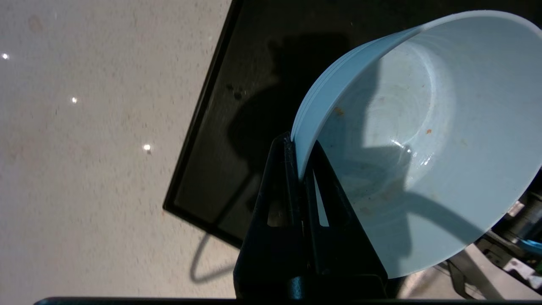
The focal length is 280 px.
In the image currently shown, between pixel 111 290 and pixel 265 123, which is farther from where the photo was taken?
pixel 111 290

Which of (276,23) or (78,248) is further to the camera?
(78,248)

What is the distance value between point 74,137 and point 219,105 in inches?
7.98

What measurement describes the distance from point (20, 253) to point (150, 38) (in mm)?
351

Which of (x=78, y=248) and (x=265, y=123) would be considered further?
(x=78, y=248)

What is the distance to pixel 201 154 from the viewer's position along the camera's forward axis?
30.0cm

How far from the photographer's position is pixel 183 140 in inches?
12.03

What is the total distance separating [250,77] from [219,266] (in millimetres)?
211

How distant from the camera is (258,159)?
286 millimetres

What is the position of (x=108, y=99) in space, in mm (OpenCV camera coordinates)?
(-198, -70, 326)

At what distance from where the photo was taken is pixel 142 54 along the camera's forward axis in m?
0.311

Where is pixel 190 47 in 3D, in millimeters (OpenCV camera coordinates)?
(-89, -120, 296)

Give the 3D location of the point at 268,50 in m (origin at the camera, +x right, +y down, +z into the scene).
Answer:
(-0.004, -0.108, 0.275)

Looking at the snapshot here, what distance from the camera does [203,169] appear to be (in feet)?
0.985

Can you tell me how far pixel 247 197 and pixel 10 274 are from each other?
37.8 centimetres

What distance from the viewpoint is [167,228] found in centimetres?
32.1

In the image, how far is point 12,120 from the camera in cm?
36.3

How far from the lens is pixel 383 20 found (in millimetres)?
248

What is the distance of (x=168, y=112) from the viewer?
308 mm

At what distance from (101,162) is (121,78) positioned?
0.107 metres

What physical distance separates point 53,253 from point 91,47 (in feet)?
0.903
